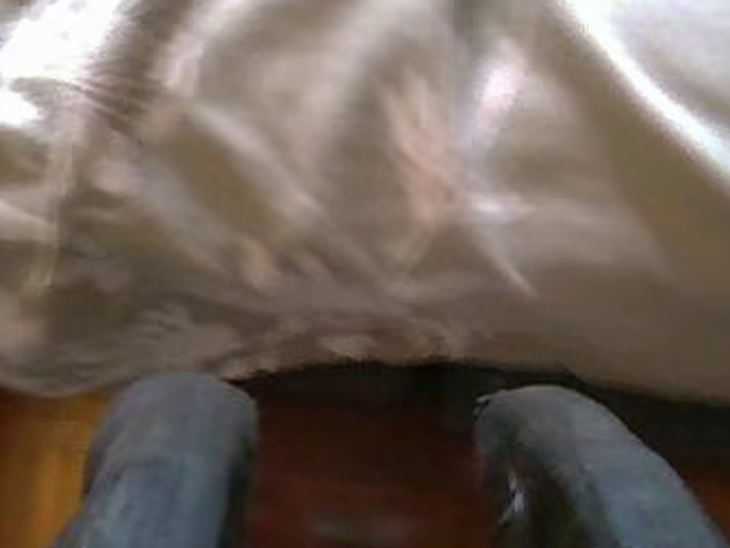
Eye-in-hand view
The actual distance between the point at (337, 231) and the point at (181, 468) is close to 19.8 cm.
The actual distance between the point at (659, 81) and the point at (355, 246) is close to 9.8 cm.
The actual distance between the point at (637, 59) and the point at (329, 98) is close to 8.7 cm.
